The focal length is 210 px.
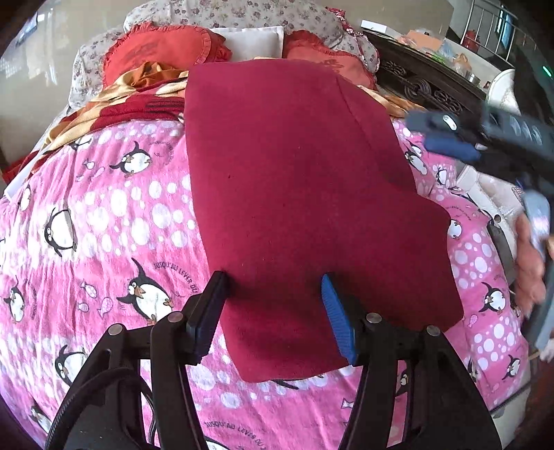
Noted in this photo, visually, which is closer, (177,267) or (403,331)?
(403,331)

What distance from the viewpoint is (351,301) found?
3.41 inches

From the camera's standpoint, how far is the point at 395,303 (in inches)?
4.61

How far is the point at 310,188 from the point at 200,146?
0.078 meters

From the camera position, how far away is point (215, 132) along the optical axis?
132 millimetres

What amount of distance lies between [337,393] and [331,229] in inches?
5.25

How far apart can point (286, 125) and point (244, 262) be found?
9.3 centimetres

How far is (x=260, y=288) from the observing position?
11.6 centimetres

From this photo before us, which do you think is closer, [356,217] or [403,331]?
[403,331]

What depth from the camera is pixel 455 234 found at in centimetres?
22.3

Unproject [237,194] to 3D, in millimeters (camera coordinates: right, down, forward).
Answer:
(-22, -19, 124)

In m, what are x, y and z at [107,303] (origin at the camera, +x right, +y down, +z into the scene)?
(-0.145, 0.067, 0.135)

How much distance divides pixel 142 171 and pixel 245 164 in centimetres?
11.1

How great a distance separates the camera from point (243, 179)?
12.5cm

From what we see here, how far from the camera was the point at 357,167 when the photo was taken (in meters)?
0.133

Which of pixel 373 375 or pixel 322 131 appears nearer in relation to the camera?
pixel 373 375

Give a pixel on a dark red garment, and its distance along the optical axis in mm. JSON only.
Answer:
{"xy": [297, 193], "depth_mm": 126}

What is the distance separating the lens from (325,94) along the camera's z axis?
142 mm

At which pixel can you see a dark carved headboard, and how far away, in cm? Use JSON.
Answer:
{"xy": [426, 82], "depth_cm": 67.9}

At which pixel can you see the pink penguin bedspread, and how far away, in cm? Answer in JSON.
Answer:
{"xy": [114, 221], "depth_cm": 15.2}
